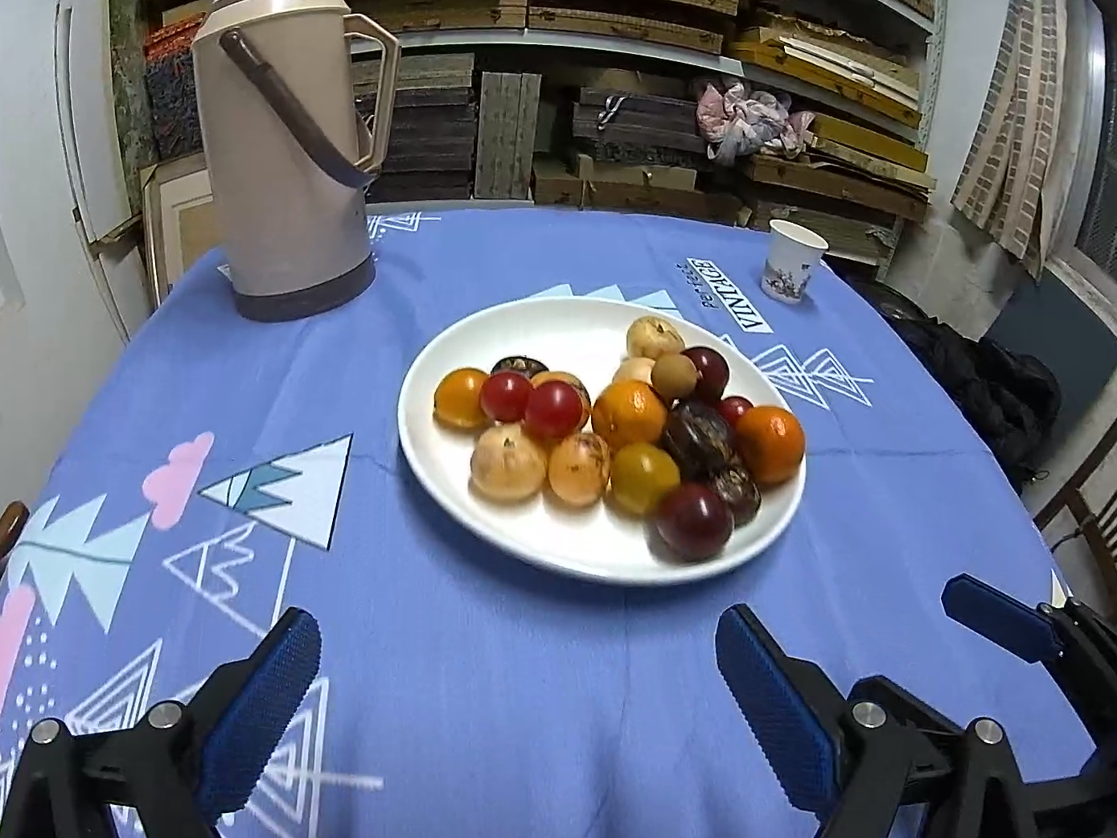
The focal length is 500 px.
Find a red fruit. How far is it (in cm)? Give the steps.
Location: (506, 393)
Edge pixels: (496, 420), (512, 372)
Apparent size = sqrt((512 - 496)^2 + (420 - 372)^2) = 51 px
Actual size: about 2.8 cm
Distance = focal length * actual size / apparent size = 500 * 2.8 / 51 = 27.5 cm
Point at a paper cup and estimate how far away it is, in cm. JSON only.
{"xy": [796, 248], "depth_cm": 43.8}
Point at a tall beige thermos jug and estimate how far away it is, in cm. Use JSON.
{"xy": [291, 154], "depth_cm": 31.7}
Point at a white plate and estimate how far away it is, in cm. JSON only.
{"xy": [577, 335], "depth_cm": 38.1}
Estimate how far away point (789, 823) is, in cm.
16.1
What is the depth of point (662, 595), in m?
0.25
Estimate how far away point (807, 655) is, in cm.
22.1
